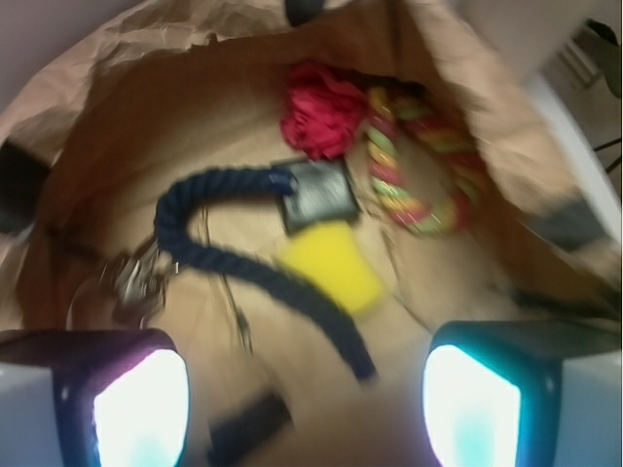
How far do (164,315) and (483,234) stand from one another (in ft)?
0.683

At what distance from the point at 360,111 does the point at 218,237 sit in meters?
0.117

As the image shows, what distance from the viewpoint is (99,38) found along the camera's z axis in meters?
0.131

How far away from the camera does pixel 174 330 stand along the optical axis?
197 millimetres

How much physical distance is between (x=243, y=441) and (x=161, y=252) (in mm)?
125

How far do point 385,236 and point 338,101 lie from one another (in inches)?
3.46

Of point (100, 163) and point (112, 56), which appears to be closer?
point (112, 56)

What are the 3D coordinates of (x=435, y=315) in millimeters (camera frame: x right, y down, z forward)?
(88, 49, 199)

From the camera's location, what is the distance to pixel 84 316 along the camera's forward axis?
0.643 ft

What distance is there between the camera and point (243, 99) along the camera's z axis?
0.205 m

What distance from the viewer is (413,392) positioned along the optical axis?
0.627 feet

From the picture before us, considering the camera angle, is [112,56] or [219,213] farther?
[219,213]

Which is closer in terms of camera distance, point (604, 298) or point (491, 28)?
point (604, 298)

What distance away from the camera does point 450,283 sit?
0.202m

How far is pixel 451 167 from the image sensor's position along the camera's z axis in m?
0.201

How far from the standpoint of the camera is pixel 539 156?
0.372ft

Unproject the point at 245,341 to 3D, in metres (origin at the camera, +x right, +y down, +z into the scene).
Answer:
(-0.031, 0.064, 0.196)

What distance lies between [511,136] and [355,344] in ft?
0.440

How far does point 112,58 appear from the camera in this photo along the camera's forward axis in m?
0.134

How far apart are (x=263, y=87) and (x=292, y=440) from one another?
21.8 cm

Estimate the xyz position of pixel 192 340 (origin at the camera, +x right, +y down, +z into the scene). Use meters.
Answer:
(-0.064, 0.063, 0.196)
